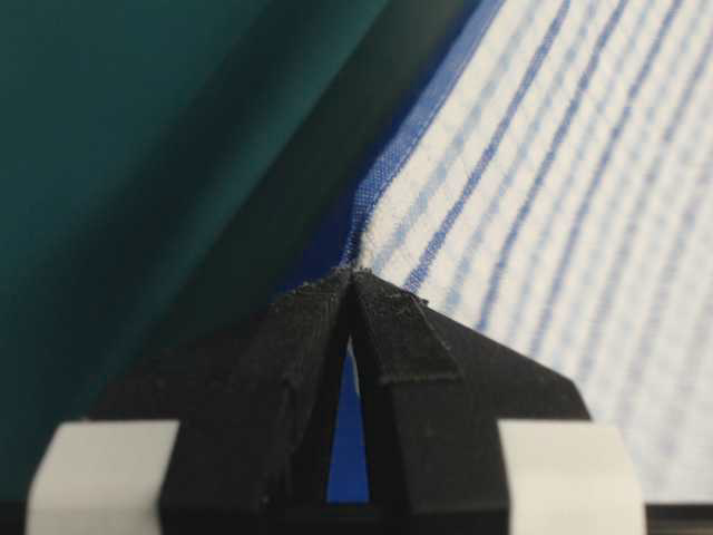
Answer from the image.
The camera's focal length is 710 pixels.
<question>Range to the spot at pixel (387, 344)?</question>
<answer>10.9cm.</answer>
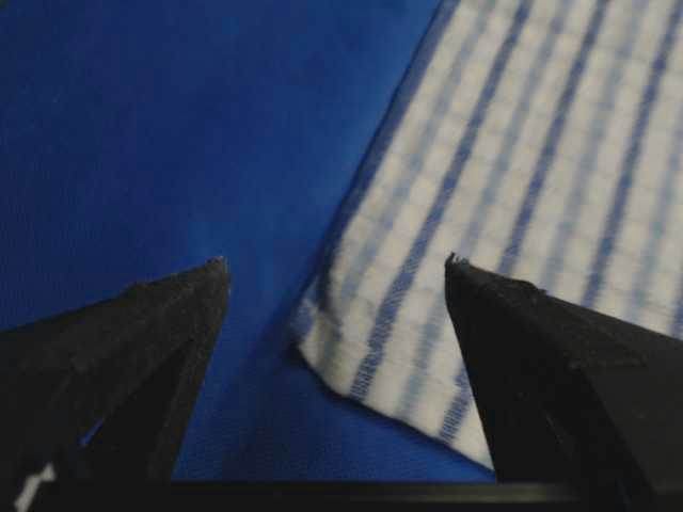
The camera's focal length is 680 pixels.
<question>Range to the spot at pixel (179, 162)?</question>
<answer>23.5cm.</answer>
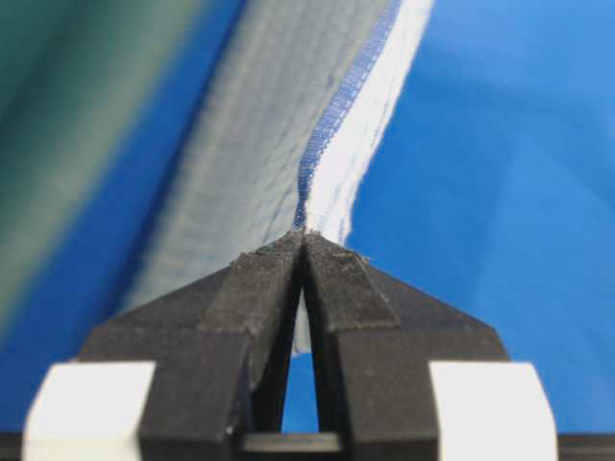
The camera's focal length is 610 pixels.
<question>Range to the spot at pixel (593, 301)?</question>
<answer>32.2cm.</answer>
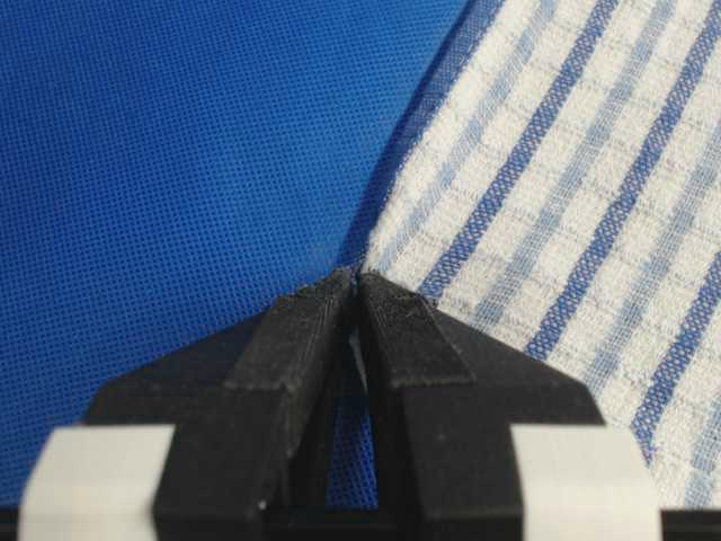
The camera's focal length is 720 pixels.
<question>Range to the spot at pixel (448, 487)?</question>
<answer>8.0cm.</answer>
